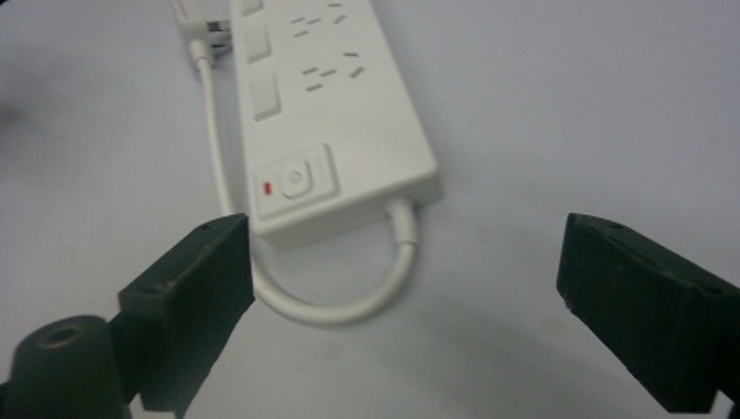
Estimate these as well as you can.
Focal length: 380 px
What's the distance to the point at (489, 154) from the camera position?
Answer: 0.183 m
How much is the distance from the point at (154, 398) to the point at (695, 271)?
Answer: 0.097 m
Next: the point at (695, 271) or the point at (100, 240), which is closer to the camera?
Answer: the point at (695, 271)
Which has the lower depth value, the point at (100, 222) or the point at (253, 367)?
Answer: the point at (253, 367)
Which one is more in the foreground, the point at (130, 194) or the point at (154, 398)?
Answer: the point at (154, 398)
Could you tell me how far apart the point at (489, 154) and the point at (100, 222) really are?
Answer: 0.229 m
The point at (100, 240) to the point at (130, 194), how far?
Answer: 0.031 m
